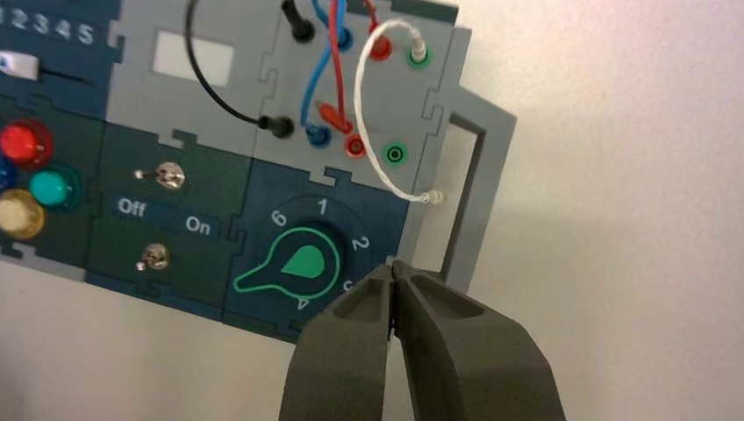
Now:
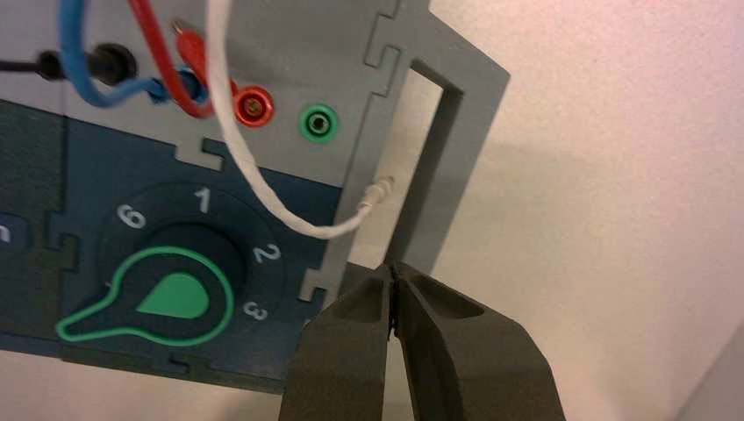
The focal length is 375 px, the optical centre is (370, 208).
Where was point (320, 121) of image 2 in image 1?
[396, 152]
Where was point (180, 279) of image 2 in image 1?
[310, 249]
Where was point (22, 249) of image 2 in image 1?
[214, 239]
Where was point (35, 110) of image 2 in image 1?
[238, 155]
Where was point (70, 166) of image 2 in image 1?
[249, 186]
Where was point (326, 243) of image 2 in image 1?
[400, 236]
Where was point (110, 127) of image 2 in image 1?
[274, 162]
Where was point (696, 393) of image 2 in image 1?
out of view
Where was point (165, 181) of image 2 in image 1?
[300, 194]
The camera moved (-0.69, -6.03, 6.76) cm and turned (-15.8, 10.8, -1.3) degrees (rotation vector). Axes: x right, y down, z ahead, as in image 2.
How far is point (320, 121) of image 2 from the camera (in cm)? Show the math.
Match in image 1: (396, 152)
Lens distortion: small
Corrected for the turn = (396, 152) rotated by (15.8, -10.8, 1.3) degrees = (326, 38)
Parallax in y = 38 − 121 = -83 px
Pixels from centre = 38 − 208 = -170 px
Depth = (focal length × move down − pixels from centre × move ahead) / parallax = (375 × (-6.03) − (-170) × 6.76) / (-83) = (-2261.25 − (-1149.2)) / (-83) = -1112.05 / (-83) = 13.4 cm
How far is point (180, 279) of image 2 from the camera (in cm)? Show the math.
Match in image 1: (310, 249)
Lens distortion: small
Corrected for the turn = (310, 249) rotated by (15.8, -10.8, 1.3) degrees = (233, 142)
Parallax in y = 142 − 279 = -137 px
Pixels from centre = 142 − 208 = -66 px
Depth = (focal length × move down − pixels from centre × move ahead) / parallax = (375 × (-6.03) − (-66) × 6.76) / (-137) = (-2261.25 − (-446.16)) / (-137) = -1815.09 / (-137) = 13.2 cm
